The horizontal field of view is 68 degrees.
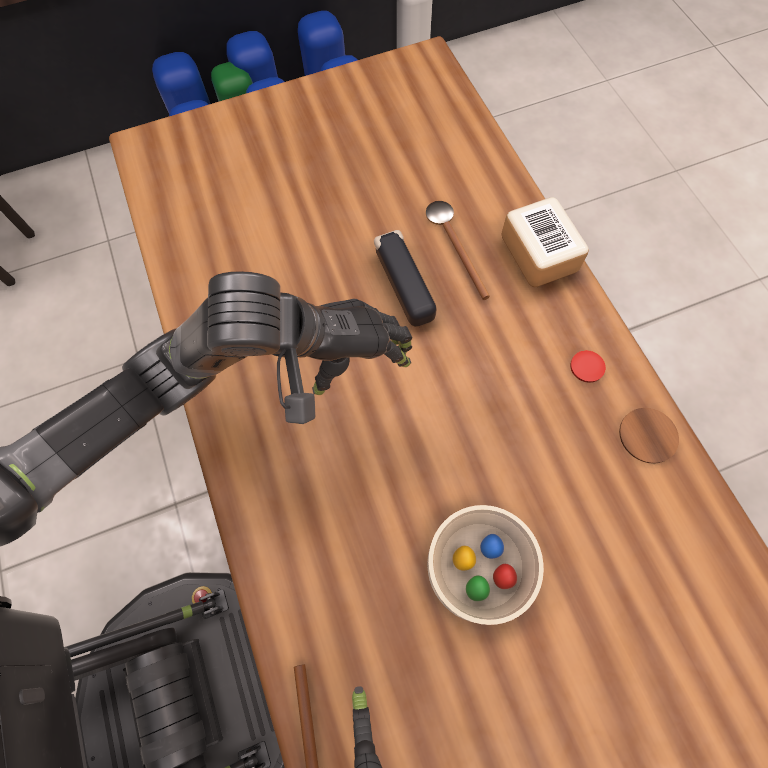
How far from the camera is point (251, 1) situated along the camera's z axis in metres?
1.928

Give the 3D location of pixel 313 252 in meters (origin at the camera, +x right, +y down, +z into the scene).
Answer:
(-0.129, -0.241, 1.042)

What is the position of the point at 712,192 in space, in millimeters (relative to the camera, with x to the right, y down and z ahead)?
(1178, -687, 2041)

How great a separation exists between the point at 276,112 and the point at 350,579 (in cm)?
93.0

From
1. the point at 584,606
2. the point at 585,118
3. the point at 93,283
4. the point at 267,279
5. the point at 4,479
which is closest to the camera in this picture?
the point at 267,279

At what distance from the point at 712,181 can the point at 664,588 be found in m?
1.797

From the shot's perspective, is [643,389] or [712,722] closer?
[712,722]

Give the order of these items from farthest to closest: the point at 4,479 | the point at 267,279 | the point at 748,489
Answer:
the point at 748,489
the point at 4,479
the point at 267,279

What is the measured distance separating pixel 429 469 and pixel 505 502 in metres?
0.125

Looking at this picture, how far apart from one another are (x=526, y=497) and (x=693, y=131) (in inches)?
77.06

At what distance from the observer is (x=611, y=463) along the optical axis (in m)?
0.882

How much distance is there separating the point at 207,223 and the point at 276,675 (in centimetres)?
78.2

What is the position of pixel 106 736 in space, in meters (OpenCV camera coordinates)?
(-0.593, 0.754, 1.217)

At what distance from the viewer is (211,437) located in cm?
91.1

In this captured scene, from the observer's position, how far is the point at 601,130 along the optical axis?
2.162 m

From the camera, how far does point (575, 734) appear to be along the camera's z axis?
746 millimetres

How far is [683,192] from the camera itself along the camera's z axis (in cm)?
204.3

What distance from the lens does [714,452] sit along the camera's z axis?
1680 mm

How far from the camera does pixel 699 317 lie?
1851mm

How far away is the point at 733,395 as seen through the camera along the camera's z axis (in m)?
1.747

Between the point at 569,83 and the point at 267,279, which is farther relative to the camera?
the point at 569,83

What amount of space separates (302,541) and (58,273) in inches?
63.85

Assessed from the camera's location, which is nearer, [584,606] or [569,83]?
[584,606]
